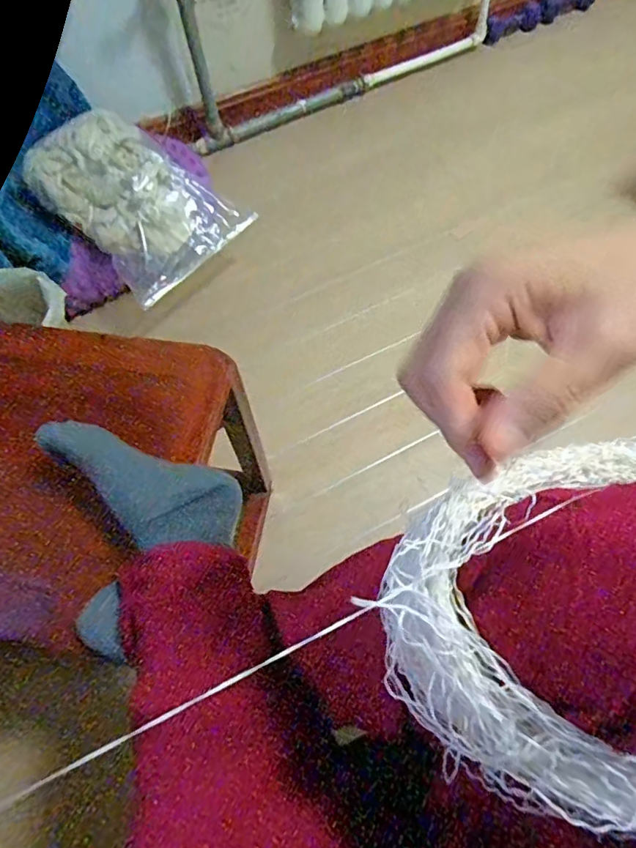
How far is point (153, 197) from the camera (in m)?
1.057
